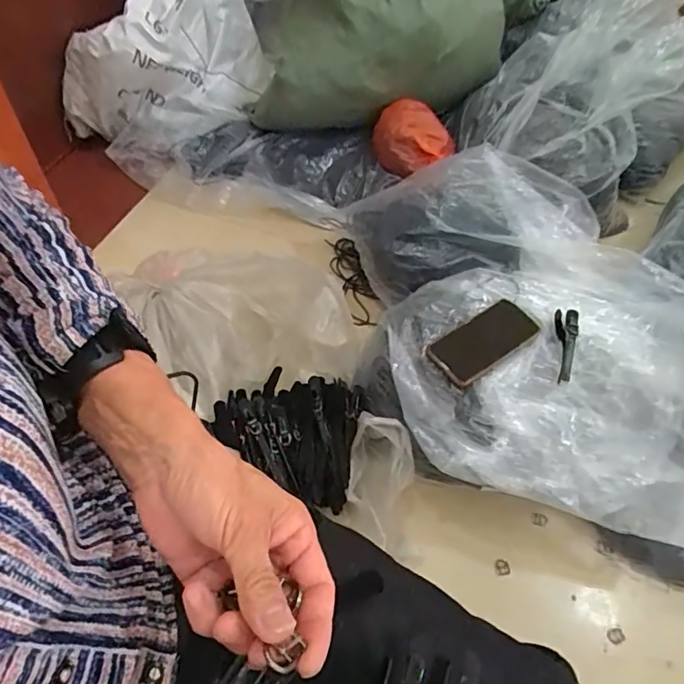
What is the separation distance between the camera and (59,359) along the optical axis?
275 millimetres

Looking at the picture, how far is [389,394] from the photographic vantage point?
763mm

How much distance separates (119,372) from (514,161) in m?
0.915

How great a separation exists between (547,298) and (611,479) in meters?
0.298

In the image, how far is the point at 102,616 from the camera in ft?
0.872

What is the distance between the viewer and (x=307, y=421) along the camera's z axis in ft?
2.490

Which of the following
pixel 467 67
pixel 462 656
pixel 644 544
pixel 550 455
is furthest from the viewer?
pixel 467 67

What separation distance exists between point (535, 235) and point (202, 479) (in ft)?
2.718

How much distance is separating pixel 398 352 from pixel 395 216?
276 mm

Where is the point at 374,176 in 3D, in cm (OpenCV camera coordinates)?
(6.5, -33.9, 108.9)

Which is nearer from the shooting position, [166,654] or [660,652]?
[166,654]

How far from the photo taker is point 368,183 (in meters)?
1.088

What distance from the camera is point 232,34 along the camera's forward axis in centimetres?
116.1

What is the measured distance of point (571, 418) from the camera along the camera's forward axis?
692 millimetres

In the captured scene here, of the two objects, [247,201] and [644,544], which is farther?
[247,201]

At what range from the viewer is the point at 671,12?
133.3 centimetres

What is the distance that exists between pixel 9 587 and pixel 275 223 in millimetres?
990

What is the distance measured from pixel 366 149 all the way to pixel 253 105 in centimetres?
31.0

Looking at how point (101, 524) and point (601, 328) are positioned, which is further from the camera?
point (601, 328)

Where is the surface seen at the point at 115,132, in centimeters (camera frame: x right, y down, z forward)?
(-51.8, -47.7, 118.7)

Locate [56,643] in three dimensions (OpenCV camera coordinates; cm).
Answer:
(-13.5, 14.2, 23.5)

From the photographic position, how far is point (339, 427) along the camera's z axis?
745 mm

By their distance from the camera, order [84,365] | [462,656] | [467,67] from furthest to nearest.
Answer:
[467,67], [462,656], [84,365]
